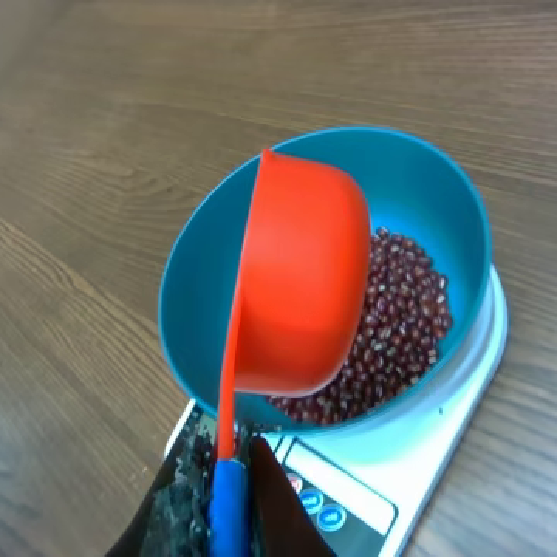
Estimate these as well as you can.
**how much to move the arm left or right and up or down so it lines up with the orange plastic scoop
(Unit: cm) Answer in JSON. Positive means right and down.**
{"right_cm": 2, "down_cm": -2}

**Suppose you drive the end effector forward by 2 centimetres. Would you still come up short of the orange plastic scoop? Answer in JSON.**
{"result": true}

